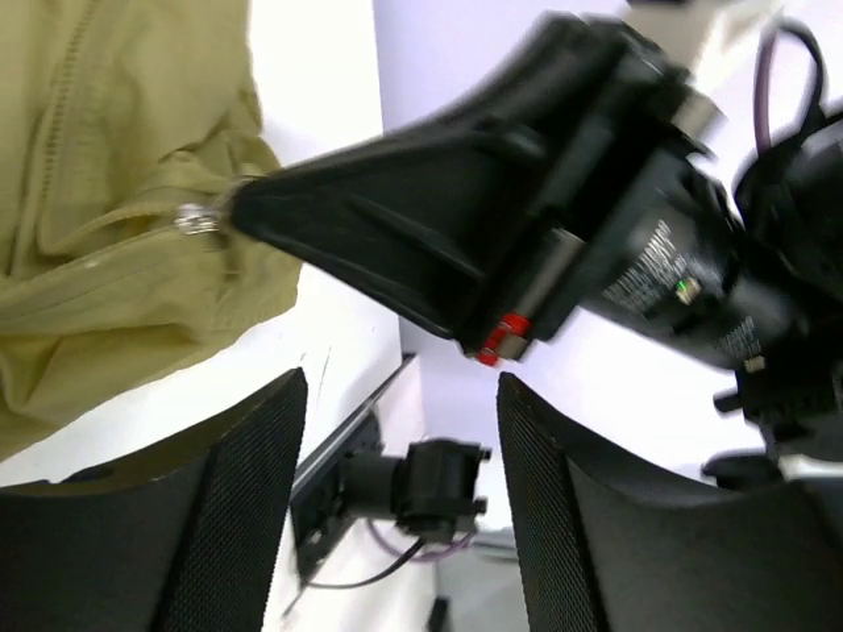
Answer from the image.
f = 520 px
Are the gripper fingertips closer than 400 mm to the jacket near (107, 198)? (yes/no) yes
